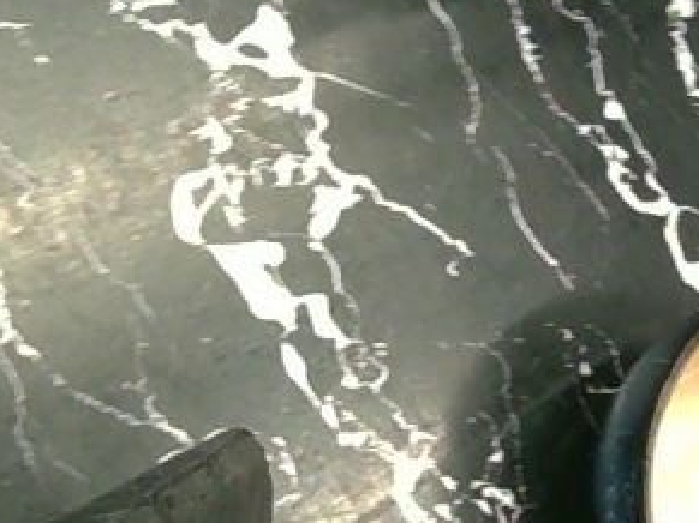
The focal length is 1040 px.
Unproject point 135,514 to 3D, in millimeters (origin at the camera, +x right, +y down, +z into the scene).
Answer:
(-22, 27, 114)

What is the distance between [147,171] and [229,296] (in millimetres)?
40

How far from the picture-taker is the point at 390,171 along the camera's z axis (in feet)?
1.085

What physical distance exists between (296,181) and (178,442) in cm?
8.2

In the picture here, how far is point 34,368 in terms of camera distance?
0.948 ft

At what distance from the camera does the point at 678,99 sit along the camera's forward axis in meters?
0.374

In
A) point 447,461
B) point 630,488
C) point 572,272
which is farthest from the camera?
point 572,272

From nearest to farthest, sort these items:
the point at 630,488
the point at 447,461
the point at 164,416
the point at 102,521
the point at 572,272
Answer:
the point at 102,521
the point at 630,488
the point at 164,416
the point at 447,461
the point at 572,272

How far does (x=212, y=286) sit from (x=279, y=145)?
4.7 centimetres

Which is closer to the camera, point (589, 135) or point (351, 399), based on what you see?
point (351, 399)

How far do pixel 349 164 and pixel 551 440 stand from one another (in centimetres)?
11.0

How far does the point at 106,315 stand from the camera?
0.974 ft

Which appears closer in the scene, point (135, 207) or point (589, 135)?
point (135, 207)

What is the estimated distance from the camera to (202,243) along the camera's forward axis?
308 millimetres

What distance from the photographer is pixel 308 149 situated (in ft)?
1.059

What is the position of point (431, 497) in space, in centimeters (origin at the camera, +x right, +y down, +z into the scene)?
(2.5, 7.3, 31.9)

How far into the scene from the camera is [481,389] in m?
0.330

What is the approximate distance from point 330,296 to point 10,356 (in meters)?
0.086

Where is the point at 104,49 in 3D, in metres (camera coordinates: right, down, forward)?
(-0.064, -0.057, 0.308)

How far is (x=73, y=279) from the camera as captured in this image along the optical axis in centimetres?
29.6

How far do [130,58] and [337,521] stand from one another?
0.142 metres

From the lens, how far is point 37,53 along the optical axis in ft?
0.988
